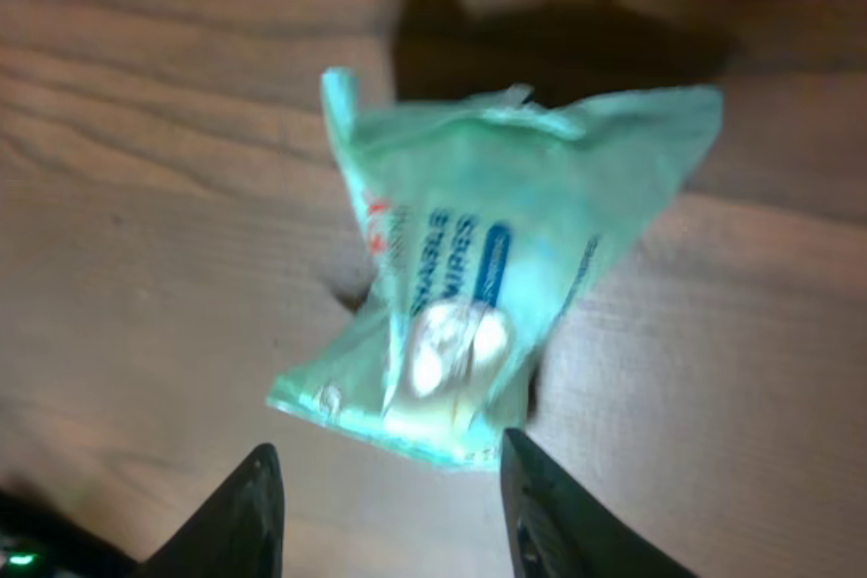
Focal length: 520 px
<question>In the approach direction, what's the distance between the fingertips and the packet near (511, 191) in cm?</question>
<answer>around 3.4 cm</answer>
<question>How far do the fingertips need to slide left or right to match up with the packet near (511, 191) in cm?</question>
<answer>2.8 cm to the right</answer>
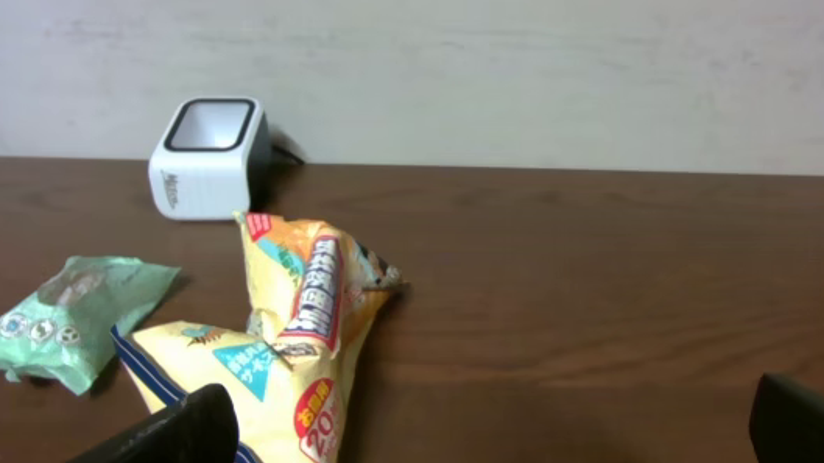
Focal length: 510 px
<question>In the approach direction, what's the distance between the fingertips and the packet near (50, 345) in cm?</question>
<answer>around 16.4 cm</answer>
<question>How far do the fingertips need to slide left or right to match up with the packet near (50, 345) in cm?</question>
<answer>25.1 cm to the left</answer>
